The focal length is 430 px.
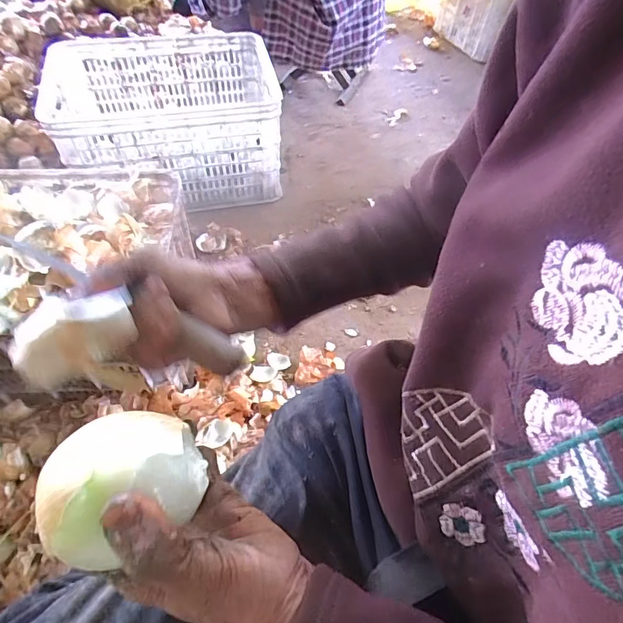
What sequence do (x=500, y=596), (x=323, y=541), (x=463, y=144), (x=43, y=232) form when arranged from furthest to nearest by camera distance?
(x=43, y=232) → (x=323, y=541) → (x=463, y=144) → (x=500, y=596)

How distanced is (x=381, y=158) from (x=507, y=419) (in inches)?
48.36

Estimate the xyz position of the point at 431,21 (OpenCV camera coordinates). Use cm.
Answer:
(51.9, -125.2, 185.0)

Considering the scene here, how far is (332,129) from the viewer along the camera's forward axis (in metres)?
1.40

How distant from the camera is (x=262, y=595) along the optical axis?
20.9cm

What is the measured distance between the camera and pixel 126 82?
1233 mm

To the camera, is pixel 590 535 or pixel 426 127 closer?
pixel 590 535

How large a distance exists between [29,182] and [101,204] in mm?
173

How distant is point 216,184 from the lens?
1092 millimetres

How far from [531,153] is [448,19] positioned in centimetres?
198.9

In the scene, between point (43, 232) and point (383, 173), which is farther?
point (383, 173)

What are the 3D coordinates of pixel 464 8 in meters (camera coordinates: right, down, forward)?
(0.591, -1.171, 1.651)

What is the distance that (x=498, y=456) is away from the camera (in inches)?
7.59

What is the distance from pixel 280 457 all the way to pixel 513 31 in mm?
329

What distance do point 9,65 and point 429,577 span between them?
1675 millimetres

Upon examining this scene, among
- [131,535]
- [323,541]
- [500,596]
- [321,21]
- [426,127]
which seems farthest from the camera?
[426,127]

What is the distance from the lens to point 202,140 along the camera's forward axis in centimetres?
102.0

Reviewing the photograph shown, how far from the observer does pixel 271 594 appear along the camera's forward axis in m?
0.21

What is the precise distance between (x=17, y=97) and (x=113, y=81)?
12.41 inches

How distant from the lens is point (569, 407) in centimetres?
15.1

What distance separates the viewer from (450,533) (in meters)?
0.24

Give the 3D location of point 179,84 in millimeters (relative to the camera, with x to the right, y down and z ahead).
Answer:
(-385, -660, 1246)
